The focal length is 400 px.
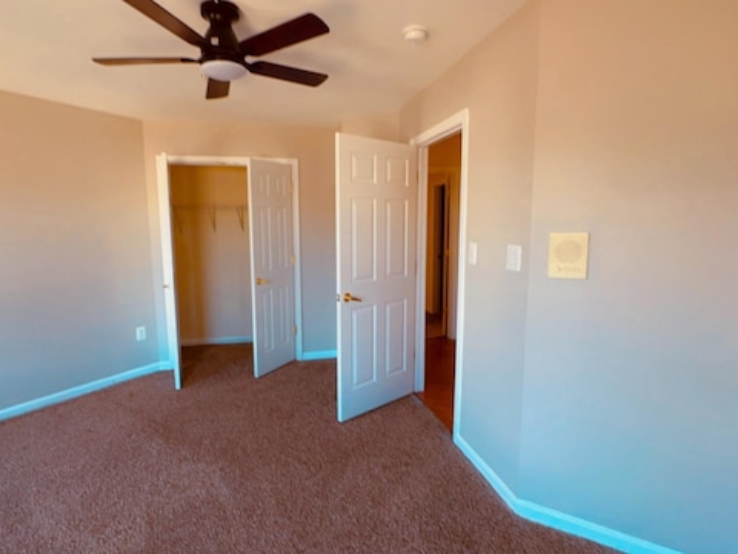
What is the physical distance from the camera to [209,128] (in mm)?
3642

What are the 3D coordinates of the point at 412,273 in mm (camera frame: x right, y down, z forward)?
(329, -31, 3123)

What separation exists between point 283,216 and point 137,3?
2.57 m

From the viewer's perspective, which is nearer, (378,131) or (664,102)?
(664,102)

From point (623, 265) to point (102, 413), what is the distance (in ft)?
11.5

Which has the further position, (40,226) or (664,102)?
(40,226)

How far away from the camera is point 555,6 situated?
1.73 meters

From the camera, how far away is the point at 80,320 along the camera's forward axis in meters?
3.20

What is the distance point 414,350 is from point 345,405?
2.51 feet

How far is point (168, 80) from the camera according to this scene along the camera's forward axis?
2591mm

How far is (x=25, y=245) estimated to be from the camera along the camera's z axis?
2.82 meters

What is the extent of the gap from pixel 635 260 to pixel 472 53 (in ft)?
4.63

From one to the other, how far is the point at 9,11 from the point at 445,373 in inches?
152

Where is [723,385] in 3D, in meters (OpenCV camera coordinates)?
(1.32, 0.41, 1.59)

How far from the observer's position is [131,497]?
2016 mm

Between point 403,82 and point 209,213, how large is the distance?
2827mm

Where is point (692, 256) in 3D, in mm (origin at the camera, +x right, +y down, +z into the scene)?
(1207, -79, 1579)

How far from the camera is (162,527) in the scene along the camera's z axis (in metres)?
1.83

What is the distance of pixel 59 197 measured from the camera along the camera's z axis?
2.98m

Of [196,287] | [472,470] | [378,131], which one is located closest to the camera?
[472,470]

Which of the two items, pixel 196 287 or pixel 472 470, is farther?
pixel 196 287

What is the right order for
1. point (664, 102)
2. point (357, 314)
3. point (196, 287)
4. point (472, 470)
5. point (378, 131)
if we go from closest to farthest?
1. point (664, 102)
2. point (472, 470)
3. point (357, 314)
4. point (378, 131)
5. point (196, 287)

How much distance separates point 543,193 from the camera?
184 centimetres
